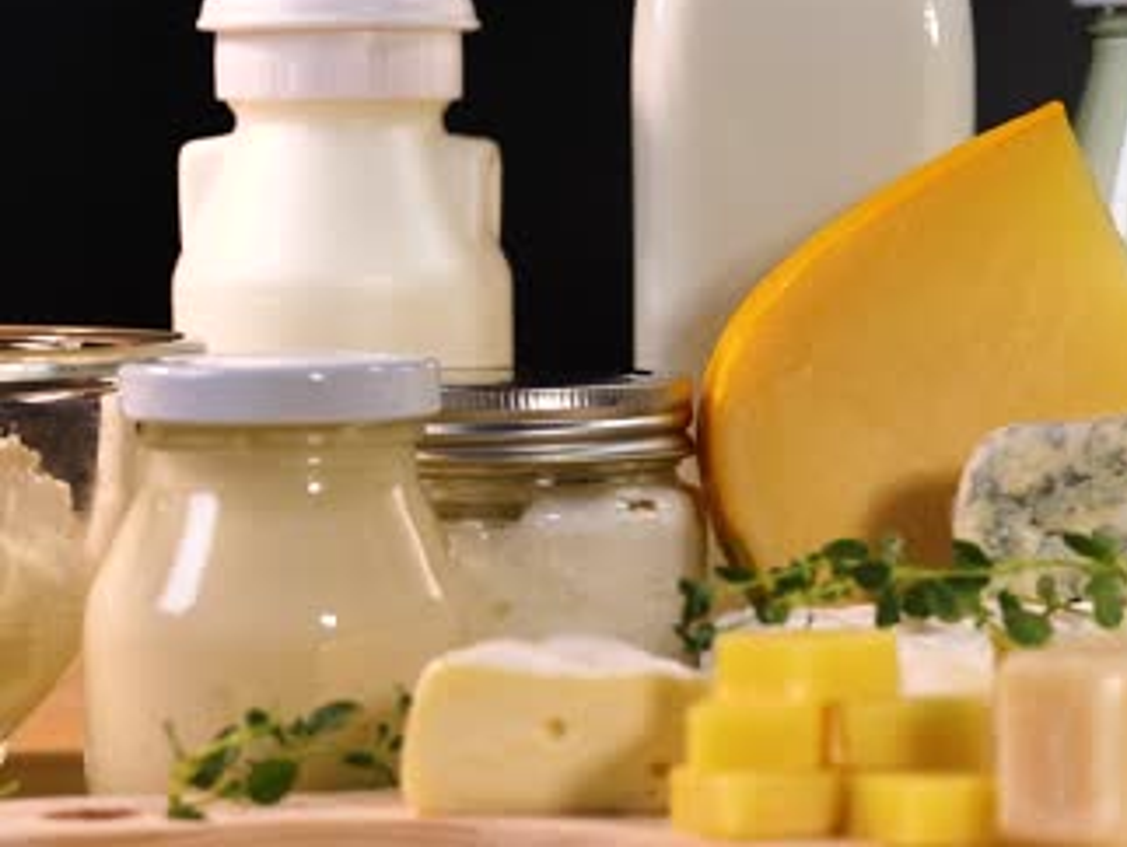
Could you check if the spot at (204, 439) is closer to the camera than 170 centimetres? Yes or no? Yes.
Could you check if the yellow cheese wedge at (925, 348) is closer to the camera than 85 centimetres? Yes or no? No.
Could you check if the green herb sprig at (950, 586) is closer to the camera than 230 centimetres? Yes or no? Yes.
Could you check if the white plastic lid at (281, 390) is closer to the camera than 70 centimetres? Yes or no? No.
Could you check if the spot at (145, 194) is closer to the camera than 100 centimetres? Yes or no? No.
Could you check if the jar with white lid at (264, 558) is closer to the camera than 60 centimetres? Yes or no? No.
